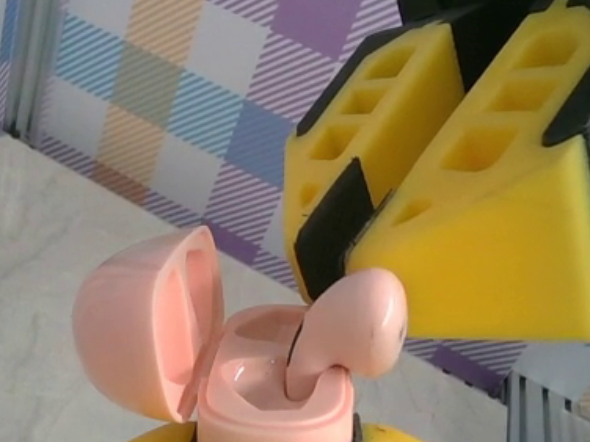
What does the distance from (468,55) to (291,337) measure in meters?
0.078

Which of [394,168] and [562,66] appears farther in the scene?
[394,168]

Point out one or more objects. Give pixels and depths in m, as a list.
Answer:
- pink earbud [355,322]: 0.082 m

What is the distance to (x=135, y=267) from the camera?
82 millimetres

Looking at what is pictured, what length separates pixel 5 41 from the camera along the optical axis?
0.774 metres

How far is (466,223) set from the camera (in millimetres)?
90

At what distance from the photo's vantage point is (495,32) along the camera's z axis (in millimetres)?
140

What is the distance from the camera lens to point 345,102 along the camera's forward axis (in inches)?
5.24

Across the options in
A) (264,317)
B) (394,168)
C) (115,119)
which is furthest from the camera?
(115,119)

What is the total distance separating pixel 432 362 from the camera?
2.621ft

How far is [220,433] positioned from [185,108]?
0.747 metres

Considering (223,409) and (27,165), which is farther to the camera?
(27,165)

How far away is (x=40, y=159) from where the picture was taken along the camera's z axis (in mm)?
776

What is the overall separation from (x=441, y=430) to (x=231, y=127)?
0.429 meters

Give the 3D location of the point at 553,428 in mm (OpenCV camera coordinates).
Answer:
(292, 235, 699)

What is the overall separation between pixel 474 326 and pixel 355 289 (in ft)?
0.084

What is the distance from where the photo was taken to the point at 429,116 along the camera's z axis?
12.8 cm

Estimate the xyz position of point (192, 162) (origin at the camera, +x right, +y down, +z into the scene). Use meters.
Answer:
(-0.136, -0.077, 0.811)
